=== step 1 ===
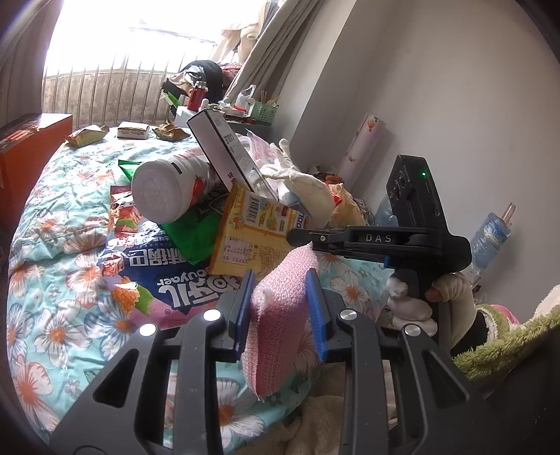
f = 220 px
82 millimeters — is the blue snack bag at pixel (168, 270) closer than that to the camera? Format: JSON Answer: {"result": false}
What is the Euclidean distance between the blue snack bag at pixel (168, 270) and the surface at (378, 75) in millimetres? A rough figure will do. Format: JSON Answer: {"result_mm": 2087}
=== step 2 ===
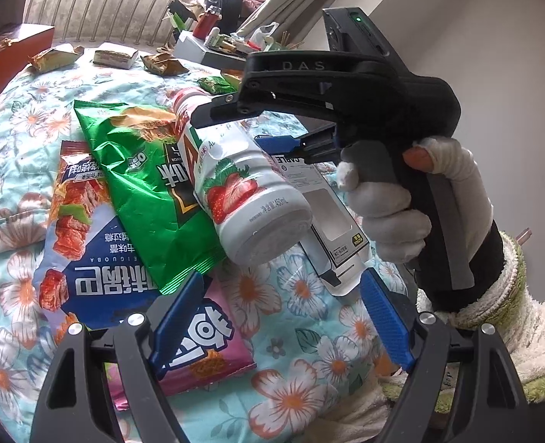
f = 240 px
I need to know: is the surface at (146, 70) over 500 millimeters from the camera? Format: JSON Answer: {"result": false}
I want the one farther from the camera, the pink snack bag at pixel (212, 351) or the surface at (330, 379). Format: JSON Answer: {"result": "surface at (330, 379)"}
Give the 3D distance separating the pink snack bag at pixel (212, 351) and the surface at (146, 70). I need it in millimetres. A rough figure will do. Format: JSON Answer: {"result_mm": 417}
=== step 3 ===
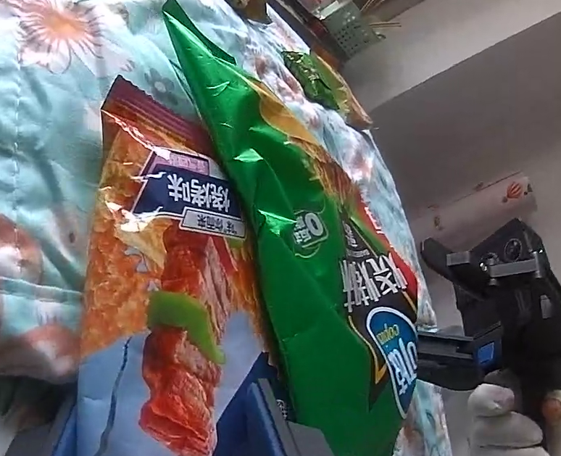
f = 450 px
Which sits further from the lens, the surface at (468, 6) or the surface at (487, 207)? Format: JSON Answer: {"result": "surface at (487, 207)"}
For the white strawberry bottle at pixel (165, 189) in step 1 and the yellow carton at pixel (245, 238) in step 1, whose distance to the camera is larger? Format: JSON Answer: {"result": "yellow carton"}
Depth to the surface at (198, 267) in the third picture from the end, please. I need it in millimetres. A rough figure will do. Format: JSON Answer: {"result_mm": 205}
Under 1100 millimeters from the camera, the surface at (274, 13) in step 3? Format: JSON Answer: {"result": true}
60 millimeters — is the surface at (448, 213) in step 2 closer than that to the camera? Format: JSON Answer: {"result": false}
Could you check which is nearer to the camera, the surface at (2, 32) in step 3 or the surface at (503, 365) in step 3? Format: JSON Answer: {"result": "surface at (2, 32) in step 3"}
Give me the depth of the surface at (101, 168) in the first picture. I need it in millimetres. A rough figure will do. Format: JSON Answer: {"result_mm": 258}
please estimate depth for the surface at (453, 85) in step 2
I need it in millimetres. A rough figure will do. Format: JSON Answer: {"result_mm": 1094}
